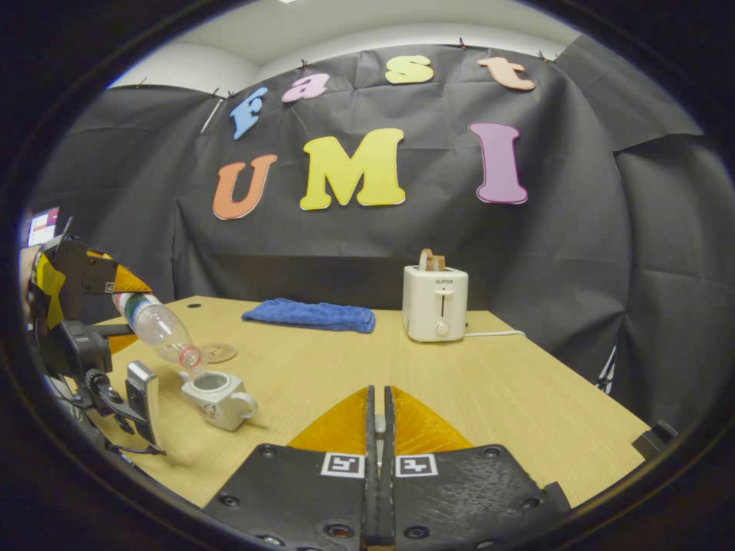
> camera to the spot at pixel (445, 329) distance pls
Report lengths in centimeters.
I'd say 47.6 cm.
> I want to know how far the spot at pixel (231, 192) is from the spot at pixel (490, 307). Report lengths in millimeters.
Best guess: 1101 mm.
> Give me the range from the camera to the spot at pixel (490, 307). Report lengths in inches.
About 27.0 in.
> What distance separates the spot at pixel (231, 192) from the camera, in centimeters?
I'd estimate 85.6 cm.
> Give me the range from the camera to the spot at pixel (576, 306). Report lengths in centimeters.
The spot at pixel (576, 306) sits about 52.3 cm away.
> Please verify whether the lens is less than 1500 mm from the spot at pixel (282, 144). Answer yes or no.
Yes.
